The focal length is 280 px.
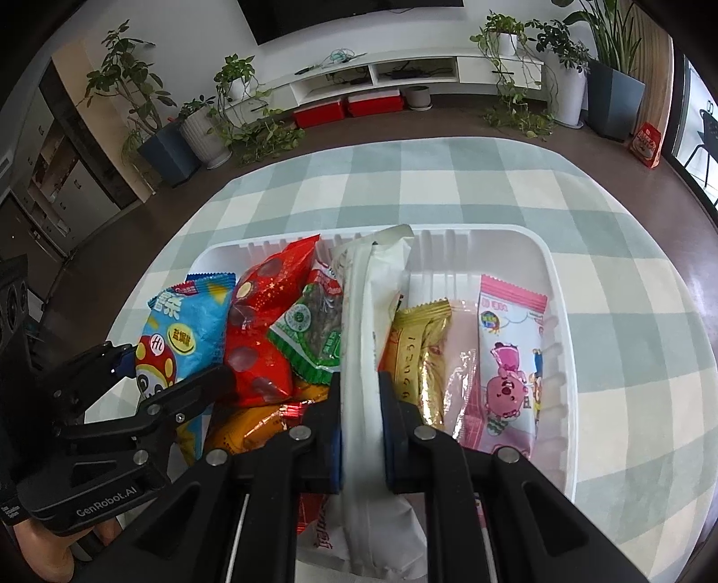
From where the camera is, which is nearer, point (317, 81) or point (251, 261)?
point (251, 261)

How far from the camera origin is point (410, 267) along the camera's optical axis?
18.3 centimetres

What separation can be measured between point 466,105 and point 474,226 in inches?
74.32

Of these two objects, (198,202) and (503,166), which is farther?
(198,202)

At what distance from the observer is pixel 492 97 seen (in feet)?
4.231

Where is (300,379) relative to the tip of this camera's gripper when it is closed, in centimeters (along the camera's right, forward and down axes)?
(-3.3, 0.9, -0.1)

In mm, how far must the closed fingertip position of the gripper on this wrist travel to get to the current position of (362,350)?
37

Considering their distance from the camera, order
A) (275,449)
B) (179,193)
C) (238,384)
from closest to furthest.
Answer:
(275,449) < (238,384) < (179,193)

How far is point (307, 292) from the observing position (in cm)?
14.9

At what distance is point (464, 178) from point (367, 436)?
236mm

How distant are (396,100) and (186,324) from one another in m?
1.857

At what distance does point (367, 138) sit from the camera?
4.219ft

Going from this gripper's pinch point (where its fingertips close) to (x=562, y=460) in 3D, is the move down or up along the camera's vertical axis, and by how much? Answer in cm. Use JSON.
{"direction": "down", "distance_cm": 3.3}

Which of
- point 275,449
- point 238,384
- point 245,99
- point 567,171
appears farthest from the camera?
point 245,99

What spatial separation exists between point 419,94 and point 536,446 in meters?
1.891

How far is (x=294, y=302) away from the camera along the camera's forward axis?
149 millimetres

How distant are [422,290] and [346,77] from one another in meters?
1.942

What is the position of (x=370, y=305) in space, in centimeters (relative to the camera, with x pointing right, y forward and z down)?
(0.4, 11.1, -0.3)

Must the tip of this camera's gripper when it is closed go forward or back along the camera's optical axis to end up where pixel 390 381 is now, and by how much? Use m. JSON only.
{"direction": "back", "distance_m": 0.027}

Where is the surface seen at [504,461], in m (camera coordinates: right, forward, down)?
(0.040, 0.061, 0.042)

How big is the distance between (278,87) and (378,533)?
1.907 m

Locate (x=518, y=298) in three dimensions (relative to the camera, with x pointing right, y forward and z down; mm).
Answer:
(75, 117, -7)

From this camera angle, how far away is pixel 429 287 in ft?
0.583

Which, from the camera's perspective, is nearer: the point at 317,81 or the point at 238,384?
the point at 238,384

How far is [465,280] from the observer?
17.4cm

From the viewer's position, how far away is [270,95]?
1250 millimetres

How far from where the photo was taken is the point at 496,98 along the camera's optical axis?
1.269 metres
